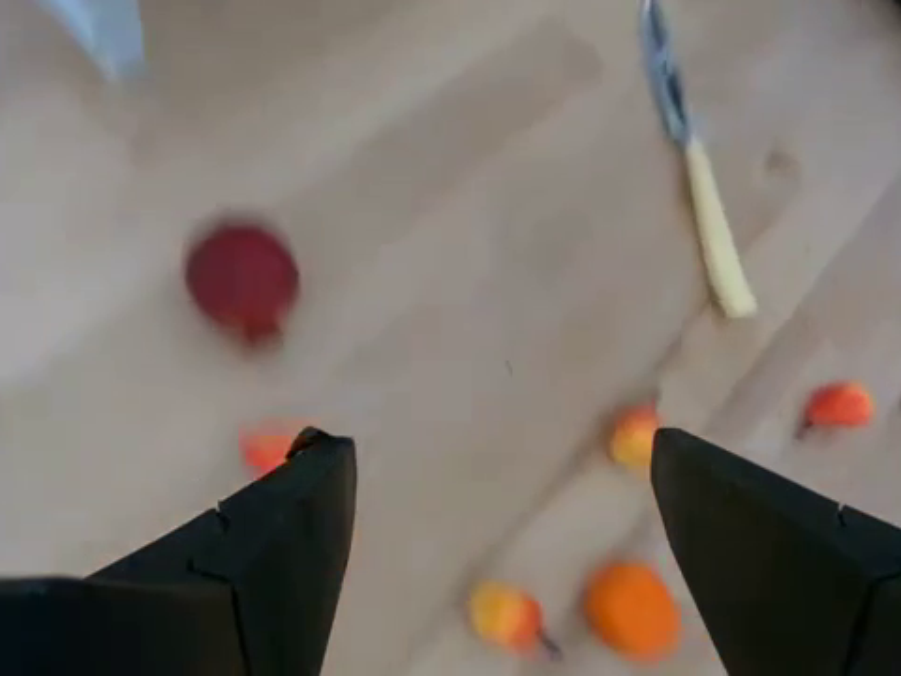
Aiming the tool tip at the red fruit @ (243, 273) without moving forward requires 86mm left and 3mm up.
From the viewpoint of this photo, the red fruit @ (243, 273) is 226mm away.
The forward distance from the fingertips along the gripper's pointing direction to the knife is 247mm.
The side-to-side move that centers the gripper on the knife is 148mm right.
